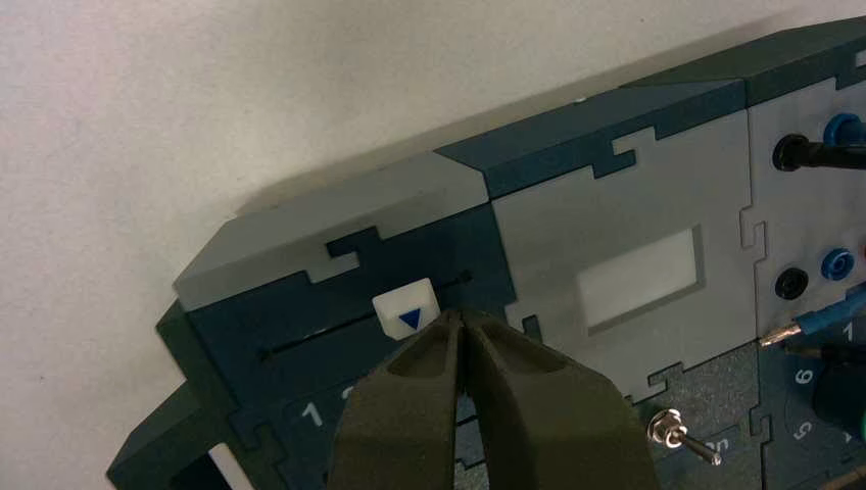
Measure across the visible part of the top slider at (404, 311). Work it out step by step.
True size ~ 2.0 cm
Edges: (379, 321), (437, 299)
Size in pixels = sqrt((437 - 379)**2 + (321 - 299)**2) = 62 px
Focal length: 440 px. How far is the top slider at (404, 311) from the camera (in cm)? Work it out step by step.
Depth = focal length * true size / size in pixels = 440 * 2.0 / 62 = 14.2 cm
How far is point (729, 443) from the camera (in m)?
0.204
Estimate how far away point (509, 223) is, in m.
0.147
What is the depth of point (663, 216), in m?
0.160
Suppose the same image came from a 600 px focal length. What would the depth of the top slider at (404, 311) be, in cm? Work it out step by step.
Depth = focal length * true size / size in pixels = 600 * 2.0 / 62 = 19.4 cm
